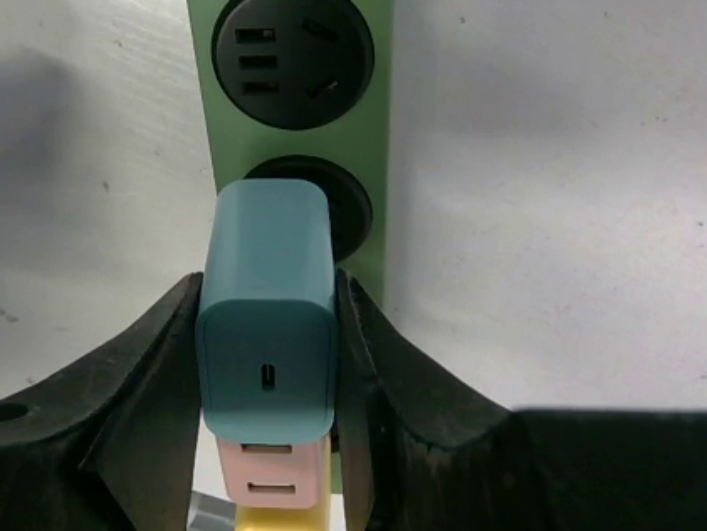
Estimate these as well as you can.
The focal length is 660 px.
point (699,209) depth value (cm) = 20.5
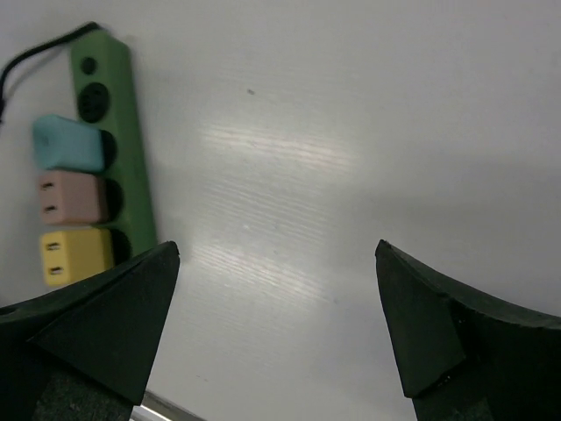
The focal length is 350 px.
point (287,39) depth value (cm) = 28.7
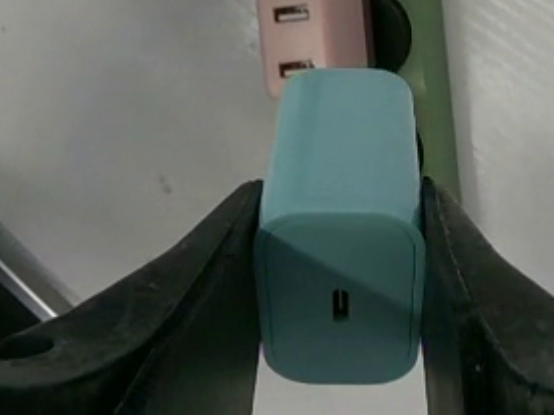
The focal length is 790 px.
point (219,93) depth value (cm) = 35.8
